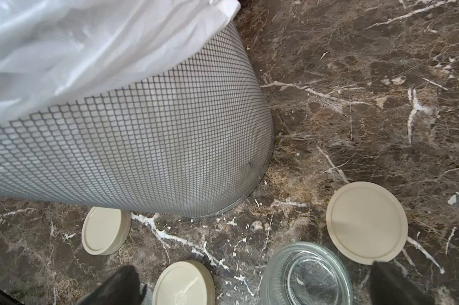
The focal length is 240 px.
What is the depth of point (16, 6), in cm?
6.9
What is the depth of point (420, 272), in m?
0.237
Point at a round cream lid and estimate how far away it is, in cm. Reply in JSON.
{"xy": [366, 215], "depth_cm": 25.5}
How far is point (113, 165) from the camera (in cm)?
15.3
